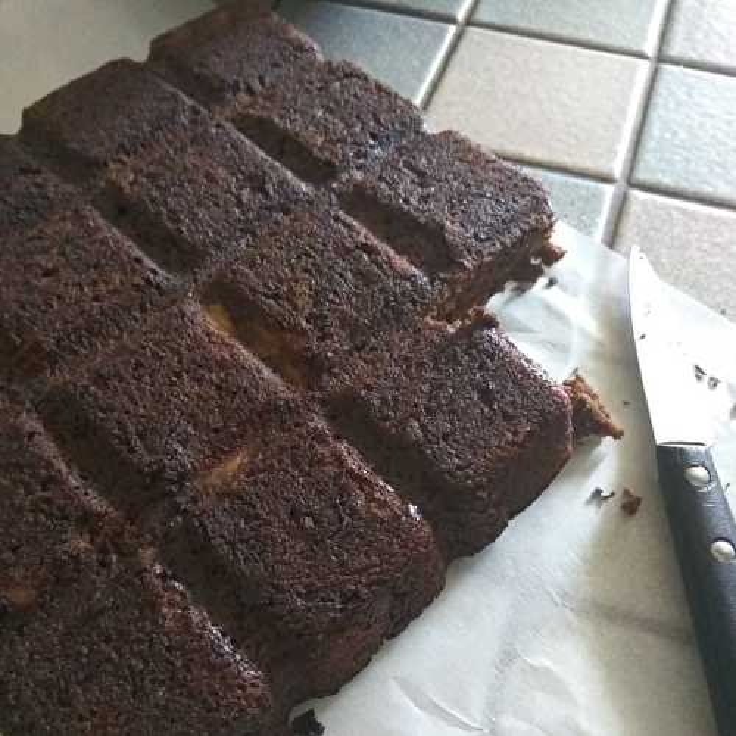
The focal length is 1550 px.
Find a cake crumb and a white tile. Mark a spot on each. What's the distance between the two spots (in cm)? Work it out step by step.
Cake crumb: at (589, 411), depth ≈ 54.1 cm
White tile: at (540, 100), depth ≈ 65.4 cm
Gap in the image plane ≈ 12.8 cm
Depth gap = 65.4 - 54.1 = 11.3 cm
Total distance = sqrt(gap in the image plane^2 + depth gap^2) = sqrt(12.8^2 + 11.3^2) = 17.1 cm
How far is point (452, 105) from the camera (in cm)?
65.4
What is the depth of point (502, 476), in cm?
50.9
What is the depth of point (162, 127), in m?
0.574
